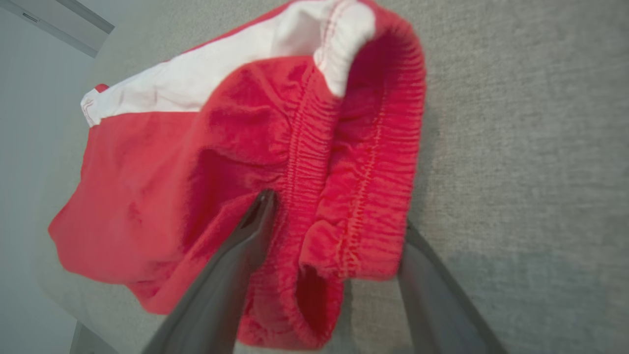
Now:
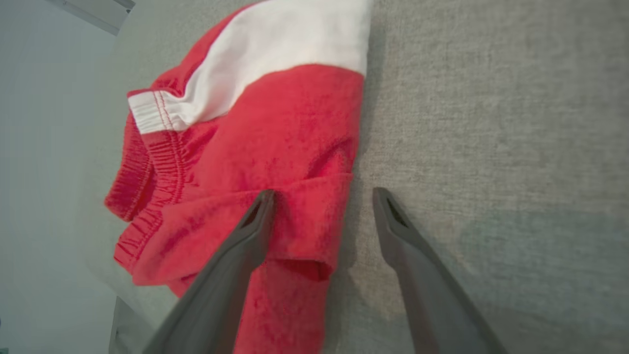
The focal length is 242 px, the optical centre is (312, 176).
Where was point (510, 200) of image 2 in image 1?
[538, 77]
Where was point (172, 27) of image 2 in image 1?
[163, 17]
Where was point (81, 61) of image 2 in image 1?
[59, 79]
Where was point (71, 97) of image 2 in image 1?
[44, 114]
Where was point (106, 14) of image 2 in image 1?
[89, 35]
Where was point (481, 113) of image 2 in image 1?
[492, 13]
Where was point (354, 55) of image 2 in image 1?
out of view
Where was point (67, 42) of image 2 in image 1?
[45, 59]
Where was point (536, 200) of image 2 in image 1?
[564, 71]
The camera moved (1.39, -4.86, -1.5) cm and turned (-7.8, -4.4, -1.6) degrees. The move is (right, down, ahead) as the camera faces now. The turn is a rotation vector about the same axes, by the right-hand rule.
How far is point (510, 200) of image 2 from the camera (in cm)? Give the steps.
Same point in image 1: (538, 77)
Lens distortion: too large to triangulate
Depth by eye ≈ 8.1 cm
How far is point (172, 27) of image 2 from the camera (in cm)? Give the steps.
Same point in image 1: (163, 17)
Lens distortion: small
Corrected for the turn = (163, 17) rotated by (7.8, 4.4, 1.6) degrees = (179, -31)
Disparity in y = -31 - 27 = -58 px
Pixels from centre = -31 - 176 = -207 px
Depth = (focal length * move down - pixels from centre * move ahead) / disparity = (242 * (-4.86) - (-207) * (-1.5)) / (-58) = (-1176.12 - 310.5) / (-58) = -1486.62 / (-58) = 25.6 cm
